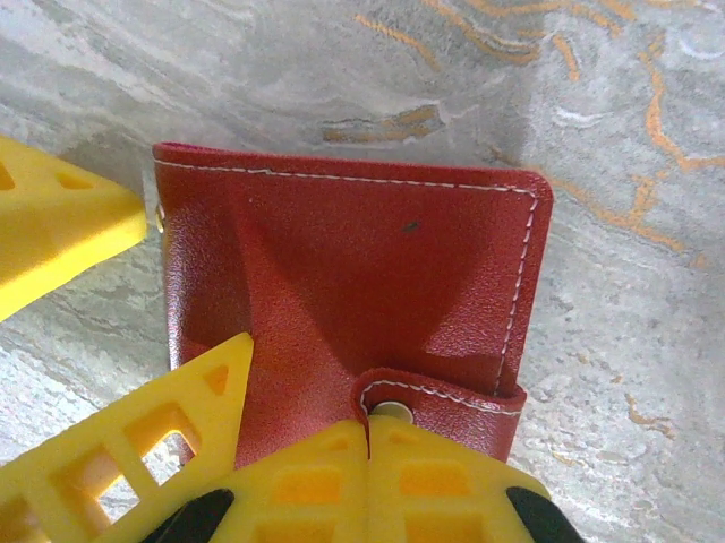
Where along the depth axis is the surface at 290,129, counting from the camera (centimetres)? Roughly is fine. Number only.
9

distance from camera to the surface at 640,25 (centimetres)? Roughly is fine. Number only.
7

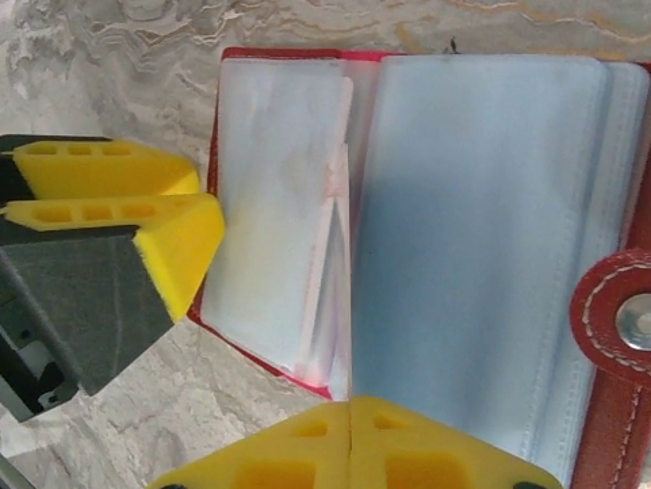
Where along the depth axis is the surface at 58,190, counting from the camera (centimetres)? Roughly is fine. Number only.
19

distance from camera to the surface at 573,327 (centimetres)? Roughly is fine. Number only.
9

